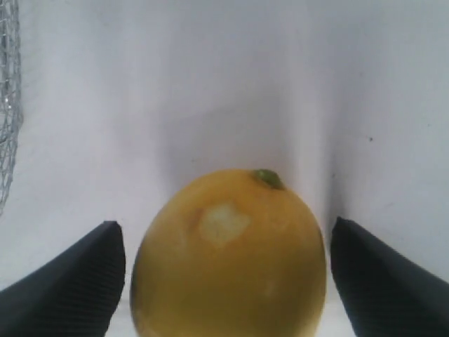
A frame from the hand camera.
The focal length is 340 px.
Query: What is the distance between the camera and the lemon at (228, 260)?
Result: about 0.084 m
